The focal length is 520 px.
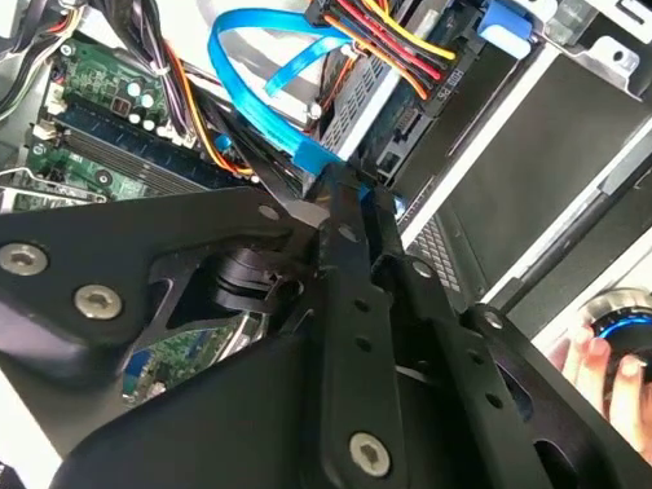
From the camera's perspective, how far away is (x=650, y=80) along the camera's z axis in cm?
15.9

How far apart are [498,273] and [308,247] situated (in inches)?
6.29

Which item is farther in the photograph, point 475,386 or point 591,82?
point 591,82

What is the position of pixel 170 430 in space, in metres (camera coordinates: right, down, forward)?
(-0.019, 0.022, 0.062)

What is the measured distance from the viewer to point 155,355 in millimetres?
436

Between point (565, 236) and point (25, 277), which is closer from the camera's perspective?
point (25, 277)

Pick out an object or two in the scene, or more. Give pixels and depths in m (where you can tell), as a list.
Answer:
- flat blue cable [224,57]
- disk [404,105]: 0.182 m

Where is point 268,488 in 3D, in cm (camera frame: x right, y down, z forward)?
(-0.7, 2.9, 6.1)

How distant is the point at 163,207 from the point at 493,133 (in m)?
0.130

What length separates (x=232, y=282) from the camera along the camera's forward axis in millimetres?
107

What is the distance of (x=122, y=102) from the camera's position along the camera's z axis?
0.306 metres

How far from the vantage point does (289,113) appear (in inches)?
12.86

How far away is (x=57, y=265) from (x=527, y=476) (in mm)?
72

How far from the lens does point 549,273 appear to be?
0.193 meters

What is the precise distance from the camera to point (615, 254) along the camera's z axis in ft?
0.615

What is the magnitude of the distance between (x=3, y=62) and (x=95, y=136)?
0.082 metres

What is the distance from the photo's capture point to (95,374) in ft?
0.219
